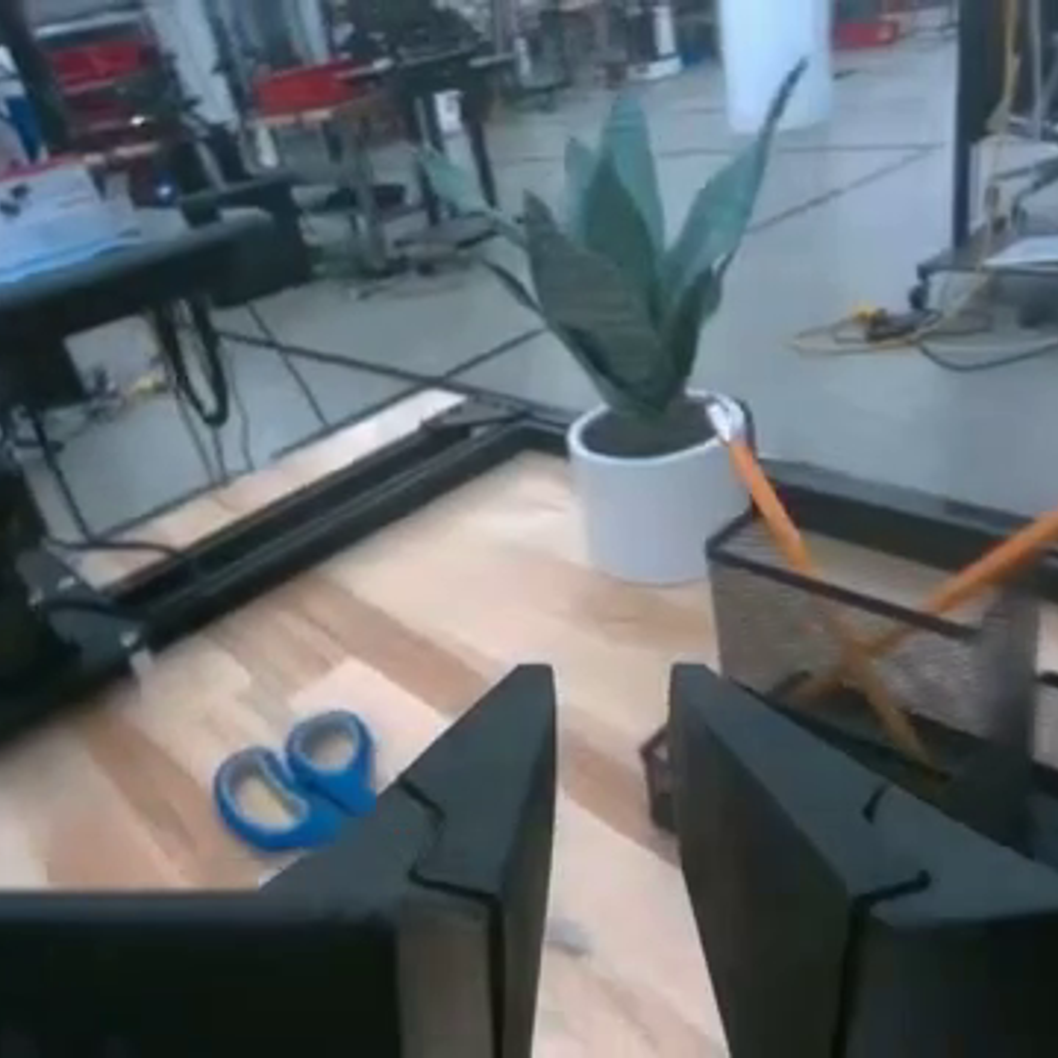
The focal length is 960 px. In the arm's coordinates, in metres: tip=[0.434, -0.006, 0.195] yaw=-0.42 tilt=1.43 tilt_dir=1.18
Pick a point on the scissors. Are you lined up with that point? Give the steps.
Scissors: pixel (324, 792)
Going straight down, the gripper lands: below the image
Offset right in the image ≈ -0.133 m
Offset up in the image ≈ 0.220 m
Image right, in the arm's axes = (cos(yaw), sin(yaw)) = (cos(-0.42), sin(-0.42)) = (0.913, -0.408)
Image up, in the arm's axes = (-sin(yaw), cos(yaw)) = (0.408, 0.913)
Move = offset right × image right + offset up × image up = -0.133 × (0.913, -0.408) + 0.220 × (0.408, 0.913) = (-0.032, 0.255) m
Target = tip + move = (0.434, -0.006) + (-0.032, 0.255) = (0.402, 0.249) m
Distance to move = √((-0.032)² + 0.255²) = 0.257 m
Lined up (within 0.02 m)? 0.257 ≥ 0.02, so no
